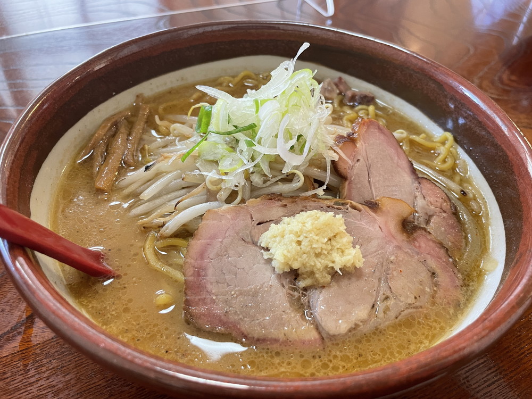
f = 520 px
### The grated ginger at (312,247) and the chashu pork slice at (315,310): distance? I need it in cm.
2.3

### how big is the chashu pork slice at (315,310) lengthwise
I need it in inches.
3.9

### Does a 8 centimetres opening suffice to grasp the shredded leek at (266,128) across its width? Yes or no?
yes

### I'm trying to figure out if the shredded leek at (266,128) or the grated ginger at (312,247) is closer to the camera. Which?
grated ginger

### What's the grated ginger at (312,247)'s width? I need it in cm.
3.6

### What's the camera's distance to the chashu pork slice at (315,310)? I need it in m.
0.184

